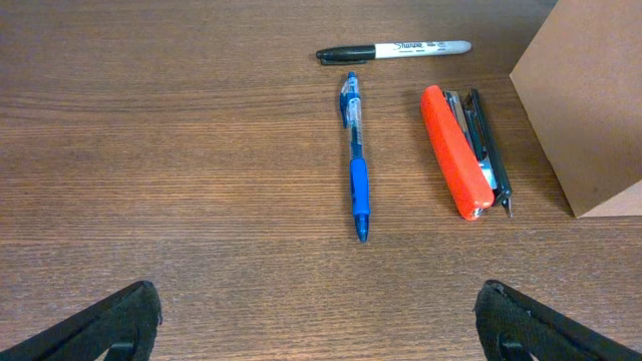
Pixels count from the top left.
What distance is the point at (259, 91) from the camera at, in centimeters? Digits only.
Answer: 26.9
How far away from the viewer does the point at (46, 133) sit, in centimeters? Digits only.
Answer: 24.7
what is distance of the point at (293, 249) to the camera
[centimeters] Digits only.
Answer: 20.2
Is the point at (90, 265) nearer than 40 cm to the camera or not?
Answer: yes
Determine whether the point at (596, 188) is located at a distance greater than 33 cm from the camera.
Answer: no
